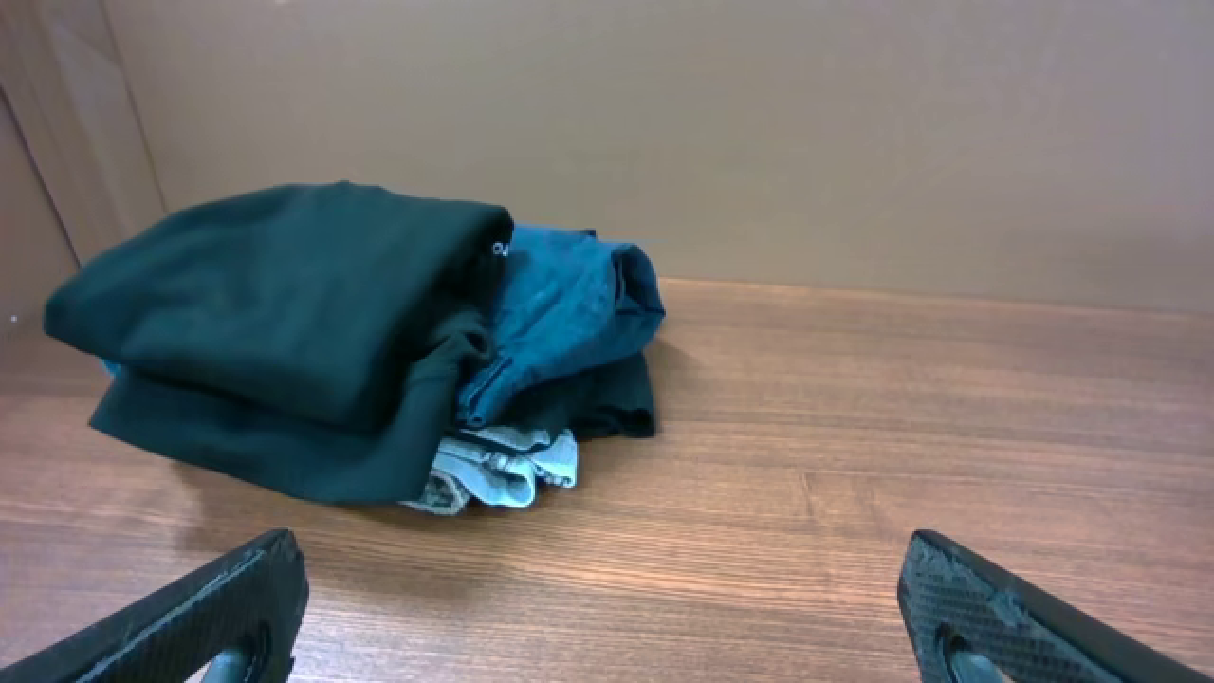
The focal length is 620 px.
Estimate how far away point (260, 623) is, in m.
0.083
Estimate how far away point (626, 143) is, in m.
0.555
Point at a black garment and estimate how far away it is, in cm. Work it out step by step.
Position in the image: (285, 310)
Endpoints: (54, 297), (479, 365)
Size in the image = sqrt((479 - 54)^2 + (365 - 297)^2) = 430 px
Real size: about 21.6 cm
Distance = focal length * real size / size in the image = 620 * 21.6 / 430 = 31.1 cm
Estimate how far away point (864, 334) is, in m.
0.524
